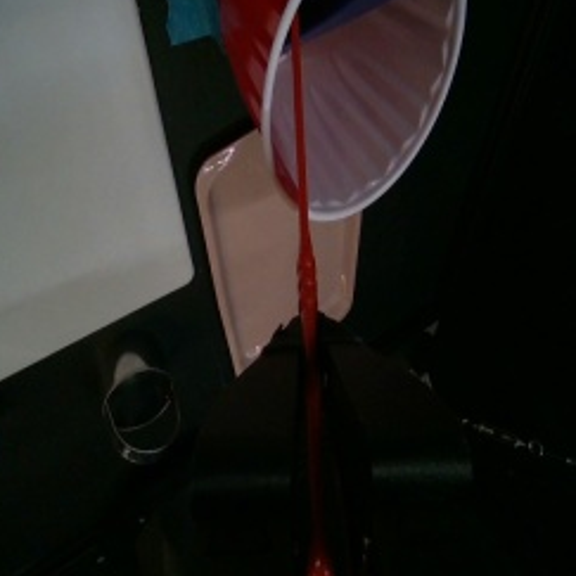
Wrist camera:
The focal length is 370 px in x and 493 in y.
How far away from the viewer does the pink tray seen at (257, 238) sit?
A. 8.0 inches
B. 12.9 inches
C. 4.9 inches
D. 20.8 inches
B

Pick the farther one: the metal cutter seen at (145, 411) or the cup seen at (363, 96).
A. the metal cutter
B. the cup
A

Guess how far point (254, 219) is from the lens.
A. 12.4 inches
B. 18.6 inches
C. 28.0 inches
A

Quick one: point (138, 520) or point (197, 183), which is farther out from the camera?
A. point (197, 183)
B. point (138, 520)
B

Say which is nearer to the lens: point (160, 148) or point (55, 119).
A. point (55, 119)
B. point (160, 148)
A

